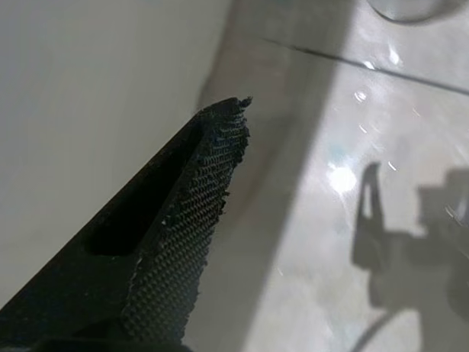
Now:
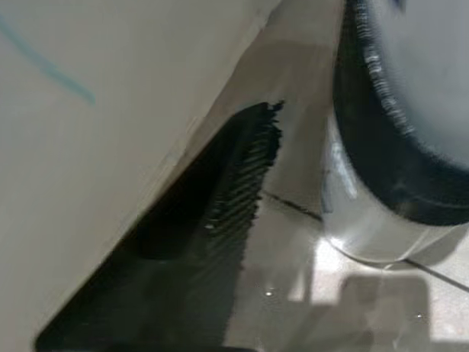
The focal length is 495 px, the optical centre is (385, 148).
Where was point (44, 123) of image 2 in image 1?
[125, 21]
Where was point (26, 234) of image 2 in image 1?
[138, 95]
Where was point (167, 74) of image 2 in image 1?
out of view
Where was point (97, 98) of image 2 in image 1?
out of view
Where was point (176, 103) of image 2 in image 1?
out of view
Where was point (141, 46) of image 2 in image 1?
out of view
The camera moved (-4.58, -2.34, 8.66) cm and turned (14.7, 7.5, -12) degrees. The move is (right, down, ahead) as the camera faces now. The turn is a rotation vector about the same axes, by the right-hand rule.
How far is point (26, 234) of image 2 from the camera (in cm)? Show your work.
In image 1: (138, 95)
Lens distortion: small
Corrected for the turn = (138, 95) rotated by (-14.7, -7.5, 12) degrees = (58, 162)
Shift in y = 162 − 234 = -72 px
Pixels from centre = 162 − 148 = 14 px
Depth = (focal length × move down − pixels from centre × move ahead) / shift = (495 × (-2.34) − 14 × 8.66) / (-72) = (-1158.3 − 121.24) / (-72) = -1279.54 / (-72) = 17.8 cm
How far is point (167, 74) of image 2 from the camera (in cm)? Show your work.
In image 1: out of view, so can't triangulate
Depth ≈ 20.7 cm
